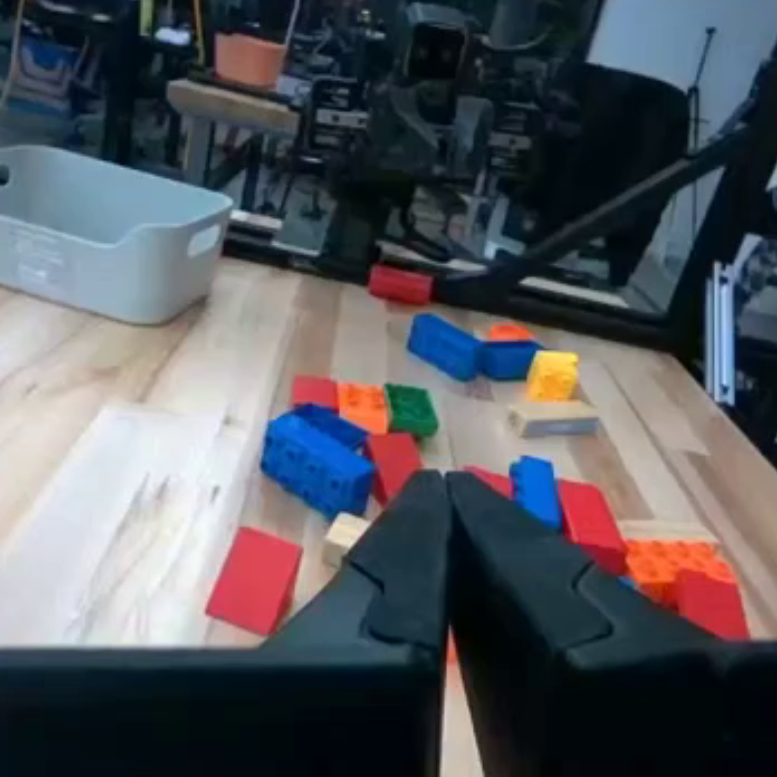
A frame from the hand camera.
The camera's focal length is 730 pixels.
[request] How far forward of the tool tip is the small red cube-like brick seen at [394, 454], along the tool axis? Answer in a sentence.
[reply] In the gripper's forward direction, the gap from the tips to the small red cube-like brick seen at [394, 454] measures 22.3 cm.
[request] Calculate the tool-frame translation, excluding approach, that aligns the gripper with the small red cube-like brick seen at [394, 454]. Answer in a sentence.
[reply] The sideways and vertical offset from the gripper's axis to the small red cube-like brick seen at [394, 454] is 0.1 cm to the left and 9.8 cm down.
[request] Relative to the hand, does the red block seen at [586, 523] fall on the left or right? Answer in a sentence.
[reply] To line up with the red block seen at [586, 523], the gripper must shift right.
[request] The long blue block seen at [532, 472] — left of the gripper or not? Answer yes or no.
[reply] No.
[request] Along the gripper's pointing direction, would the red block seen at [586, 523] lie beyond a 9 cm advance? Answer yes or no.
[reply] Yes.
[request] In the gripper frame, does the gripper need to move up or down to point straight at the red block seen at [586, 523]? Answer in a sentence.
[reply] In the gripper's frame, the vertical direction toward the red block seen at [586, 523] is down.
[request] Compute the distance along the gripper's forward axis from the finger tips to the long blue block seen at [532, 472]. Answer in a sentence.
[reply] The fingertips would draw even with the long blue block seen at [532, 472] after a forward move of 23.2 cm.
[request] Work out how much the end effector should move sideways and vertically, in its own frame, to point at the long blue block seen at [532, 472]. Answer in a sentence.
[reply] To center the long blue block seen at [532, 472] on the tool axis, the gripper moves 7.0 cm to the right and 11.3 cm down.
